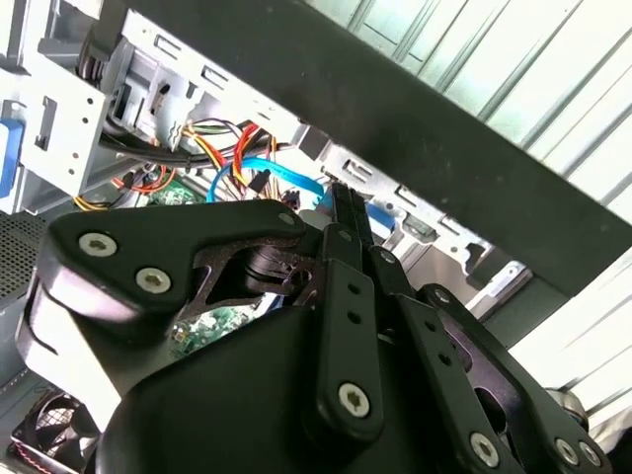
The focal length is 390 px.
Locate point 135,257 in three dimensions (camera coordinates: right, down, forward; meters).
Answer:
(-0.034, 0.004, 0.074)

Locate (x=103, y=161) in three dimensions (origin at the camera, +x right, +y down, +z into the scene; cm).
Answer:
(-15.5, -5.4, 28.4)

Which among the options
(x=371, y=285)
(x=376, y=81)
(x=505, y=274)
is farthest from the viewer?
(x=505, y=274)

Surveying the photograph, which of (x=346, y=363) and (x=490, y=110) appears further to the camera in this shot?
(x=490, y=110)

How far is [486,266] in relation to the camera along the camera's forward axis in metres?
0.171

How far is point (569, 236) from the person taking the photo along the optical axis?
15.3 centimetres

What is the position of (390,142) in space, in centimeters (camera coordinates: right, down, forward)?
(2.9, -3.6, 15.1)

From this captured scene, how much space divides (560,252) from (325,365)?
133mm

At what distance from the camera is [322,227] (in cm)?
13.2

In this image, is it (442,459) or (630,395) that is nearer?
(442,459)

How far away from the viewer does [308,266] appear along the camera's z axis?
117mm

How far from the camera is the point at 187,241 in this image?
0.085m

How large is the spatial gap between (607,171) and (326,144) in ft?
0.865

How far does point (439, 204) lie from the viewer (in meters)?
0.158

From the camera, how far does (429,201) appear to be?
158mm

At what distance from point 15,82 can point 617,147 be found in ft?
1.271

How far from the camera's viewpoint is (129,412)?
0.180ft

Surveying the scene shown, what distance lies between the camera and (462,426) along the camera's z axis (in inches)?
2.72

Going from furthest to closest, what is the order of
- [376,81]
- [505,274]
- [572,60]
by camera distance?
[572,60], [505,274], [376,81]

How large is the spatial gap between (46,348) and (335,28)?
0.423 feet

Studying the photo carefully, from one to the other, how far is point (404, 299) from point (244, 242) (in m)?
0.044

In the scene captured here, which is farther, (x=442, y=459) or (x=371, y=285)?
(x=371, y=285)
